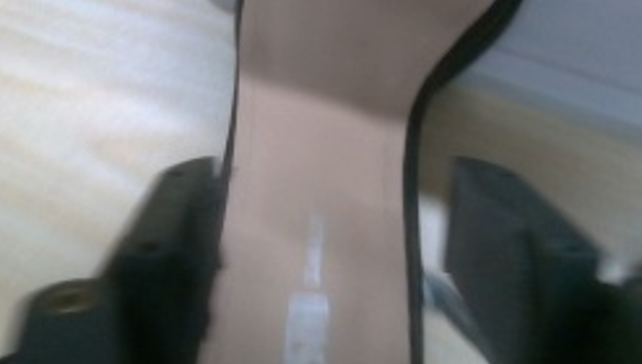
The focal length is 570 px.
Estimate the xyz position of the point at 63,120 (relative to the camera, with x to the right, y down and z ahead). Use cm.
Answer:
(-9.0, -2.1, 19.1)

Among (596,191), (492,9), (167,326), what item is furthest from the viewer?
(596,191)

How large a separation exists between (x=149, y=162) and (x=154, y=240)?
119 mm

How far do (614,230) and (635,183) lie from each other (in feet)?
0.052

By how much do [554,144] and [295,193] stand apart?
0.298 ft

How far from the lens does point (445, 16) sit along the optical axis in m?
0.158

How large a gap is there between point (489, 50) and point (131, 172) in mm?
122

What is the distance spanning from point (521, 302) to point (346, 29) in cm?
10.0

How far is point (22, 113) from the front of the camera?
0.192 metres

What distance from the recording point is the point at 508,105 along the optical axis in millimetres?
183

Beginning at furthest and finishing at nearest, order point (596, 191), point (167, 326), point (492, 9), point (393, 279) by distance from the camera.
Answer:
point (596, 191)
point (492, 9)
point (393, 279)
point (167, 326)

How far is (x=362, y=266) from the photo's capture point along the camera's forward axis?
0.137 m

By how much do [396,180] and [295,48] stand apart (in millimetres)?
47

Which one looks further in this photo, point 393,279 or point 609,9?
point 609,9

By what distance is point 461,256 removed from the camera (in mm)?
99

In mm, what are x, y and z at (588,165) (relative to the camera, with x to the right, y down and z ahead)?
(82, -5, 180)

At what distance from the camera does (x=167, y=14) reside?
0.193m

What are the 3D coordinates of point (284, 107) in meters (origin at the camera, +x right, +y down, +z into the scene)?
(-0.010, -0.020, 0.148)

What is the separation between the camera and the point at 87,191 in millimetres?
187

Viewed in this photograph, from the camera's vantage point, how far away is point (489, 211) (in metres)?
0.089

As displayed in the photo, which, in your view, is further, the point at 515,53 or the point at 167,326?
the point at 515,53

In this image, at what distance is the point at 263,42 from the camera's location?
0.510 feet
